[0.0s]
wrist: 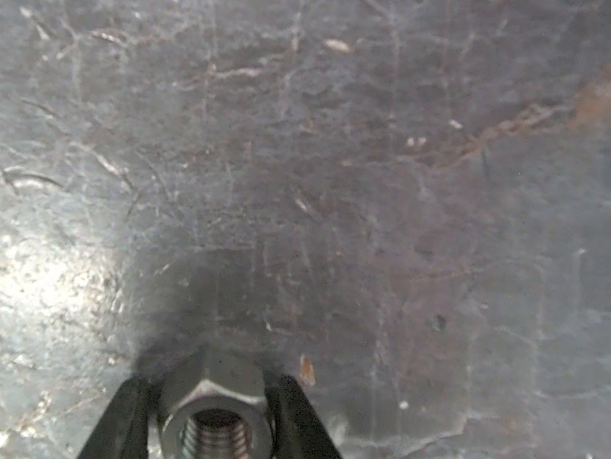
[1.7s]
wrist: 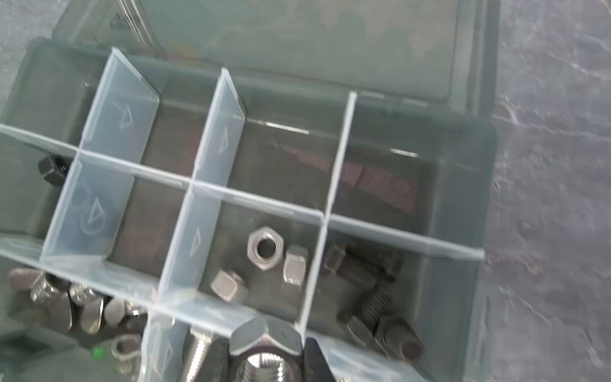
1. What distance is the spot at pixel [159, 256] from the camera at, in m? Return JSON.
{"result_m": 0.189}
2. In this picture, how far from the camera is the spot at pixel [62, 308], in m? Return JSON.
{"result_m": 0.172}
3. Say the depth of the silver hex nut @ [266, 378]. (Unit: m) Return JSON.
{"result_m": 0.086}
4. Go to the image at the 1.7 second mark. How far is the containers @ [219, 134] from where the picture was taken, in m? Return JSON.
{"result_m": 0.166}
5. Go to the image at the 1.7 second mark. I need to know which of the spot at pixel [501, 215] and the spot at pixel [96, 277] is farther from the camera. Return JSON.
{"result": "spot at pixel [501, 215]"}
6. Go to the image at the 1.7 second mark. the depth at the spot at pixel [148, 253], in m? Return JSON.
{"result_m": 0.190}
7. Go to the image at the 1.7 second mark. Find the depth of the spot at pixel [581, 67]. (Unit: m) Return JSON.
{"result_m": 0.223}
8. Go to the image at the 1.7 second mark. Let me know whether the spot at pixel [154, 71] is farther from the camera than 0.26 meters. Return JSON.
{"result": false}
